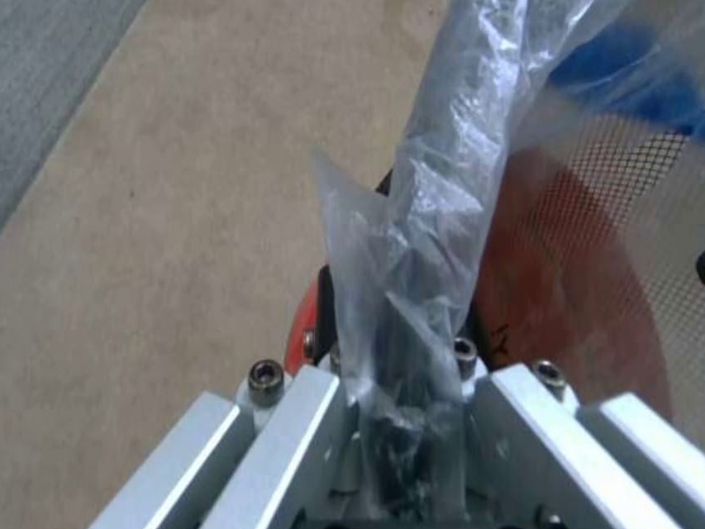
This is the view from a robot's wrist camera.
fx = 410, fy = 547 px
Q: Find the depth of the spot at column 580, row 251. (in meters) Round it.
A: About 0.22 m.
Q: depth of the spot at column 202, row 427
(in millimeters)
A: About 77 mm.
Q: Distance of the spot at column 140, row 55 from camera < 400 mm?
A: No.
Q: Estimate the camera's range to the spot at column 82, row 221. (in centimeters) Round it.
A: About 58 cm.
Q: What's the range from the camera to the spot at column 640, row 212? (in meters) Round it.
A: About 0.19 m.
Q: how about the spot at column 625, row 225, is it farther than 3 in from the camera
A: Yes.
